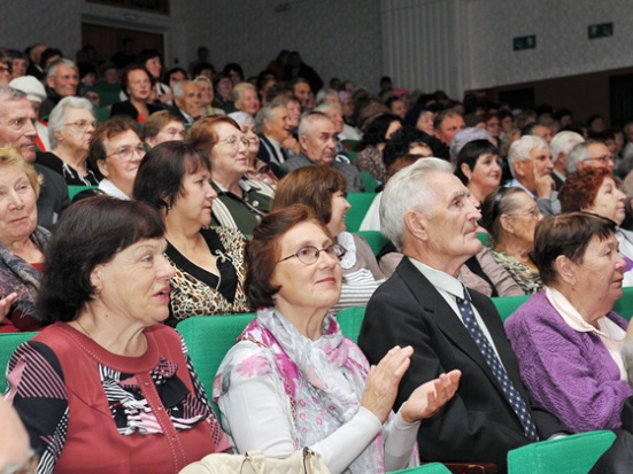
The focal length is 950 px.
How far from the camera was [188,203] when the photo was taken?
9.44ft

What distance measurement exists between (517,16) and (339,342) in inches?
410

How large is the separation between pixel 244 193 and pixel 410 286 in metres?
1.93

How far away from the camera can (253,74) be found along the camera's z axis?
14141 mm

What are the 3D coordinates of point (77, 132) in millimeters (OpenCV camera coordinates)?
(-1131, -495, 4468)

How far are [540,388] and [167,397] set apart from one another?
1155 millimetres

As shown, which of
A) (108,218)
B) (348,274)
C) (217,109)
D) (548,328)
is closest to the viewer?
(108,218)

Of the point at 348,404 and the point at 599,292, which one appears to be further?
the point at 599,292

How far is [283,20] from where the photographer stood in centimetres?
1394

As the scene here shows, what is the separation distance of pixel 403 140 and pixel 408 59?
755cm

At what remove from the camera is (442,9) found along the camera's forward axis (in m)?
12.0

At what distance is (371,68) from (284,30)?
1683 mm

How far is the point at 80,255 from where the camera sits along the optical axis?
1.88m

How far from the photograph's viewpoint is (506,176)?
664 cm

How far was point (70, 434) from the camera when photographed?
171 centimetres

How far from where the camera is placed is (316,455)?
150 cm

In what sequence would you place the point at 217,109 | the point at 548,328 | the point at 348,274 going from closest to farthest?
1. the point at 548,328
2. the point at 348,274
3. the point at 217,109

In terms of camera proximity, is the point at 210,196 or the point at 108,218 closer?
the point at 108,218

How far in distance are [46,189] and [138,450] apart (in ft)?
6.46

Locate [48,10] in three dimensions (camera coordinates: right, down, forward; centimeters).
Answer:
(-352, -297, 1239)

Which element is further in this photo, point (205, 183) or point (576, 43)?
point (576, 43)

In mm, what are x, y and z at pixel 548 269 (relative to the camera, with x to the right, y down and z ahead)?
(696, 96, 2842)

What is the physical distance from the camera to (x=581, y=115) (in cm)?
1156
